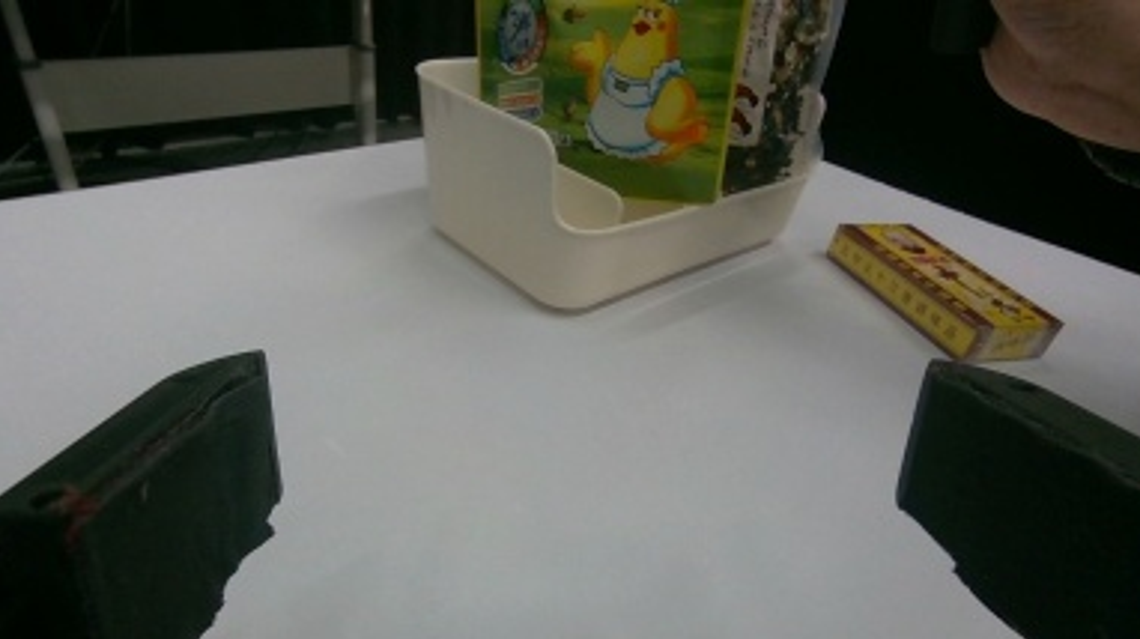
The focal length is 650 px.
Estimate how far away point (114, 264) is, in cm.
32.4
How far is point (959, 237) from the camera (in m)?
0.49
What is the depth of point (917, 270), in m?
0.37
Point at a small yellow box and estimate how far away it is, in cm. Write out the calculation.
Pixel: (938, 288)
Endpoints: (836, 229), (1034, 357)
Size in the image = sqrt((1034 - 836)^2 + (357 - 229)^2) = 236 px
True size ≈ 13.0 cm
Depth = focal length * true size / size in the image = 650 * 13.0 / 236 = 35.8 cm
